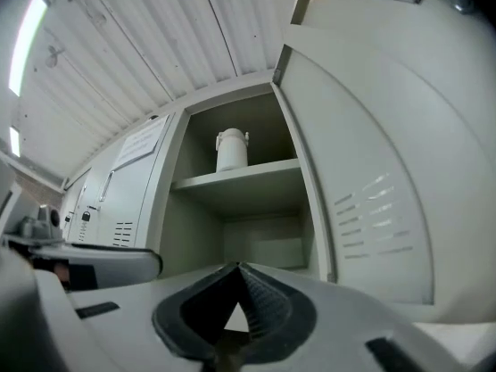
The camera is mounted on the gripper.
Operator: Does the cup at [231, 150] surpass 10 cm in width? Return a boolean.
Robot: false
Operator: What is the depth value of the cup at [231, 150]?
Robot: 27.8 cm
